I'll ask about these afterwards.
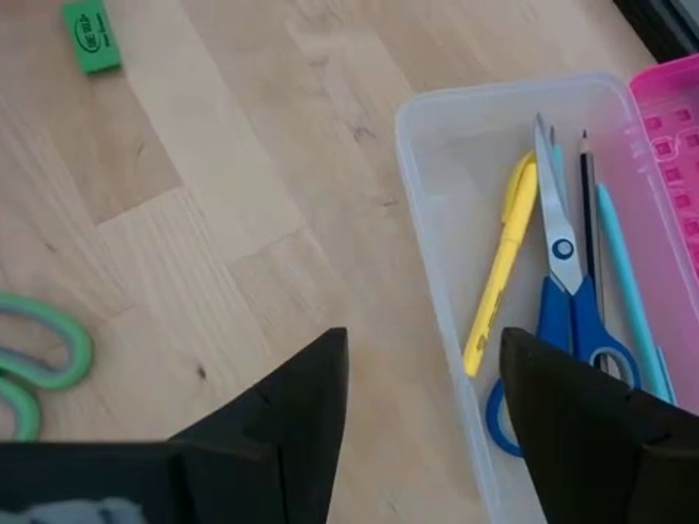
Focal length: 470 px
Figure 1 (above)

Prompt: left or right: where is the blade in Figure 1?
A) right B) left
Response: A)

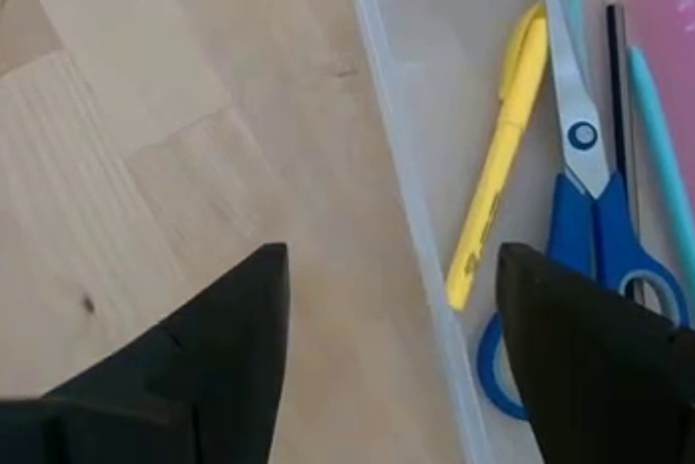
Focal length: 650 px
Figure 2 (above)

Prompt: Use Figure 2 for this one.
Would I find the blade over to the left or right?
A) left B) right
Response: B)

